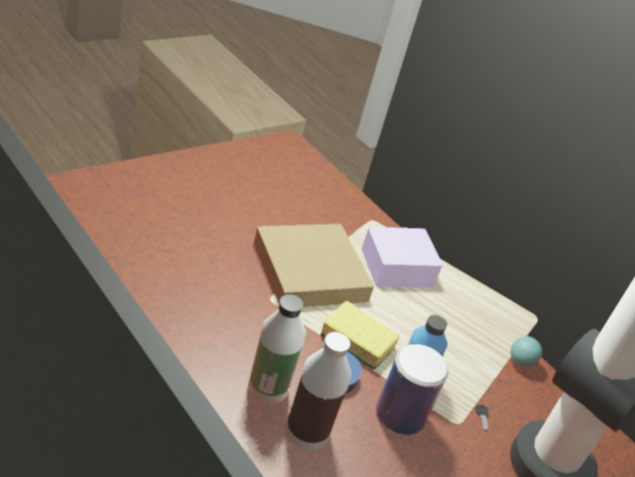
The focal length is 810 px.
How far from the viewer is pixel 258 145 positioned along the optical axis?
5.338 feet

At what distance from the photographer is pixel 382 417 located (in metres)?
1.124

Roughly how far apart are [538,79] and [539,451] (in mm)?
743

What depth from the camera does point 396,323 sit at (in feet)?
4.271

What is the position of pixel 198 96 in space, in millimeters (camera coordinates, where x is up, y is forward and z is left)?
(393, 2253, 329)

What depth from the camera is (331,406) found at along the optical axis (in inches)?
40.14

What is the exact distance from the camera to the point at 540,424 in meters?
1.150

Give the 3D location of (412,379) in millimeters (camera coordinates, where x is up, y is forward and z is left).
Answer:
(-184, 1061, -124)

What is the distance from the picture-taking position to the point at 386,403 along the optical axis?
1.109 metres

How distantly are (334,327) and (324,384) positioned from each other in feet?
0.748

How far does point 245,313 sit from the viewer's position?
124.4cm

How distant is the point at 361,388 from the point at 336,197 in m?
0.472

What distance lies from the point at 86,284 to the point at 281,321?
0.372 metres

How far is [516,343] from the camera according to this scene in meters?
1.270

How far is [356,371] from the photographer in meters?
1.174

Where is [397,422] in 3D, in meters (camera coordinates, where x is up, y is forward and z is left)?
(-0.251, 1.108, -0.109)
